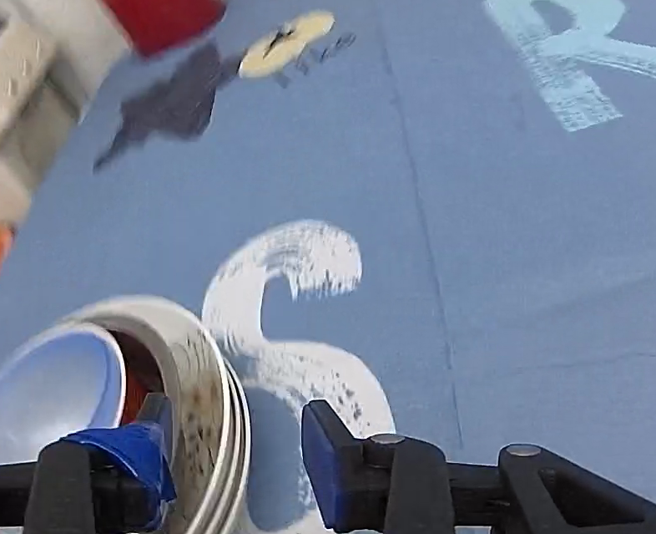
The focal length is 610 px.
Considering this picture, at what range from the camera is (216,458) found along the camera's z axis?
22.8cm

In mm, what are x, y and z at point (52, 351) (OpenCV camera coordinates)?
(-121, 38, 253)

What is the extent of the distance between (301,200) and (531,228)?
0.515 feet

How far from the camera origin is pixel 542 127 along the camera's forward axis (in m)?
0.338

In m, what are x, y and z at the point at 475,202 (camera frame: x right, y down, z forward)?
(0.079, -0.034, 0.324)

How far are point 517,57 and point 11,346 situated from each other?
437 millimetres

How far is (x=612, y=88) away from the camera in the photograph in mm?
332

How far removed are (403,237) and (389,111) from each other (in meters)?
0.129

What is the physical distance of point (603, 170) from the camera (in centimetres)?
29.6

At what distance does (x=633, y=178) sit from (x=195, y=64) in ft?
1.747

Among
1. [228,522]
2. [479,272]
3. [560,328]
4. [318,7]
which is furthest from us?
[318,7]

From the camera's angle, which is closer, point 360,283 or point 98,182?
point 360,283

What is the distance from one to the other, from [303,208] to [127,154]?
27.9cm

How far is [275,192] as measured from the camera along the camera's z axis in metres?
0.416

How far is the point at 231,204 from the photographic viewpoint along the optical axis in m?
0.433

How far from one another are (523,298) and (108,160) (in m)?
0.469

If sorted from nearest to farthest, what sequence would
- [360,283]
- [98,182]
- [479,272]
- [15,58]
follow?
[479,272]
[360,283]
[98,182]
[15,58]

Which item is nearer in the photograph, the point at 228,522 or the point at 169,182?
the point at 228,522

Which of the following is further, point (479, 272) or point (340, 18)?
point (340, 18)

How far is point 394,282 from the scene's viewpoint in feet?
1.028

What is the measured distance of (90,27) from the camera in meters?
0.851

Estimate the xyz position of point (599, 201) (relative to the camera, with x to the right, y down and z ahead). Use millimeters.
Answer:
(135, -31, 284)

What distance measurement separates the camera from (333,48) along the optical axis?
1.739 feet
